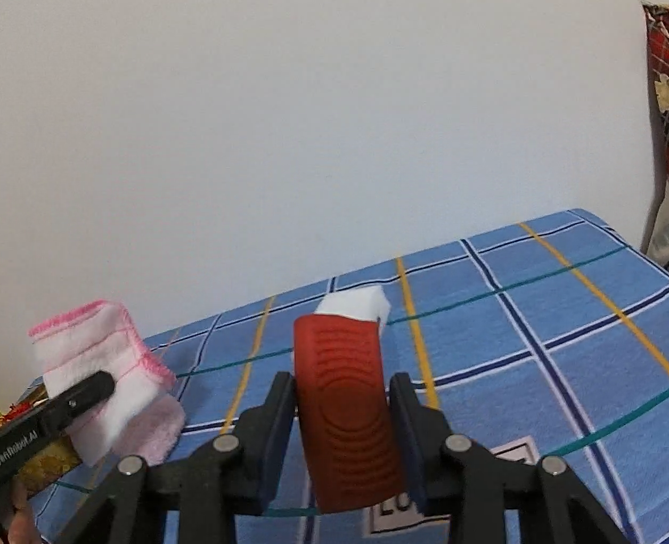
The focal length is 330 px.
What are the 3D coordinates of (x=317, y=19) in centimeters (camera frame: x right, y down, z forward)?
(-1.8, -25.6, 25.8)

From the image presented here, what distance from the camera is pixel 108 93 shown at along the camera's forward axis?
0.286 metres

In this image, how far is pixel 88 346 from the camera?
184mm

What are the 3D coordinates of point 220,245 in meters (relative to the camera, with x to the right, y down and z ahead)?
(-0.135, -0.033, 0.374)

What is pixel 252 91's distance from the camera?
295 mm

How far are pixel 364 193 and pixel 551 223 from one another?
22.1 centimetres

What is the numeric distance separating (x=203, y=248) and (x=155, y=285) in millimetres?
101

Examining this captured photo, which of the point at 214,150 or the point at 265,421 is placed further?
the point at 214,150

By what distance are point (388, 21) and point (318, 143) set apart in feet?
0.505

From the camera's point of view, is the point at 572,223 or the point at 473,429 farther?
the point at 572,223

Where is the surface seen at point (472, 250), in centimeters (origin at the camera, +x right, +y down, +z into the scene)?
(14.6, -2.4, 32.5)

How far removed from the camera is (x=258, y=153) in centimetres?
32.6

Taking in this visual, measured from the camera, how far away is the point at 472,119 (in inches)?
11.81

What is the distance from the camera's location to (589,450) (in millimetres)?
106

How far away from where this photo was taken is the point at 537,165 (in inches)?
12.41

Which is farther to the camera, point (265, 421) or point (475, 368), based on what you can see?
point (475, 368)

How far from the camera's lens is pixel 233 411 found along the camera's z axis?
0.236 meters

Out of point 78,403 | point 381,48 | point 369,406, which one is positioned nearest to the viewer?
point 369,406

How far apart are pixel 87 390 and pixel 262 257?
0.252 m

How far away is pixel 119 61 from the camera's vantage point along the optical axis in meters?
0.267

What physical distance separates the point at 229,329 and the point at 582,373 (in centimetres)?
34.4

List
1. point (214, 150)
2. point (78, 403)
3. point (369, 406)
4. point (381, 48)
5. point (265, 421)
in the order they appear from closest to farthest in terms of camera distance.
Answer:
point (265, 421) → point (369, 406) → point (78, 403) → point (381, 48) → point (214, 150)

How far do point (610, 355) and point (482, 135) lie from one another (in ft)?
0.839
